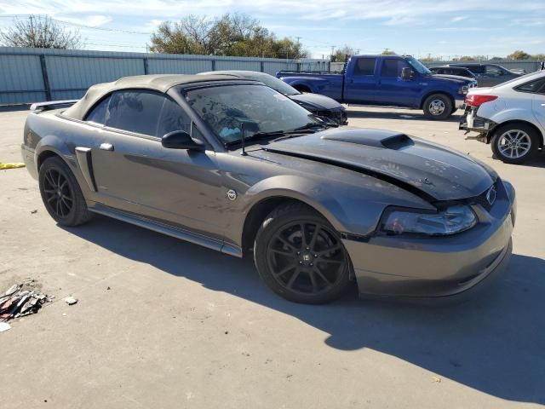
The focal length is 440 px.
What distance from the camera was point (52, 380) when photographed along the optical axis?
244 centimetres

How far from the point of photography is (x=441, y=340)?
2.74m

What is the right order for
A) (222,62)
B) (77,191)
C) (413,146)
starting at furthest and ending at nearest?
(222,62), (77,191), (413,146)

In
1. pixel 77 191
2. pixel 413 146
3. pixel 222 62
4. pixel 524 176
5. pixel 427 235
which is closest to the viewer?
pixel 427 235

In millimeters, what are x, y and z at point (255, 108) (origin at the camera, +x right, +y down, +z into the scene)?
(-148, -852, 3896)

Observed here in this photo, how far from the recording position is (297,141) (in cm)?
352

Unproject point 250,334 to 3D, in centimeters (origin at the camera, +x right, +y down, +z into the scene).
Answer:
(-14, 84, 282)

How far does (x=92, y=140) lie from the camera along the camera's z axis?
13.5ft

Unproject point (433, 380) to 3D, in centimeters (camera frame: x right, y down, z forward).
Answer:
(88, 96, 240)

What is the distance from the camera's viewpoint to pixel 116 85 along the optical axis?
4258 mm

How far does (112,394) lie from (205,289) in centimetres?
118

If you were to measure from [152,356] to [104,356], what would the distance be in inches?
11.5

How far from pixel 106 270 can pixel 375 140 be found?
249cm

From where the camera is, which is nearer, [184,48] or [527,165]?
[527,165]

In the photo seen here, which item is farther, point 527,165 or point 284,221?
point 527,165

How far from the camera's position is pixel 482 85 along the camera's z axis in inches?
766

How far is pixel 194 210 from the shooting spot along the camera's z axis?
347cm

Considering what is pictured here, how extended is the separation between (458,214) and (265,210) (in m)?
1.30

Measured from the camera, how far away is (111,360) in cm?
260

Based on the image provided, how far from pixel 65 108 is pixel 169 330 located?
11.0 feet

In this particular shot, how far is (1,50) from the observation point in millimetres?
18922

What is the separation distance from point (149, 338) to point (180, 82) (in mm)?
2176

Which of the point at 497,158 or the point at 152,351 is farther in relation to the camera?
the point at 497,158
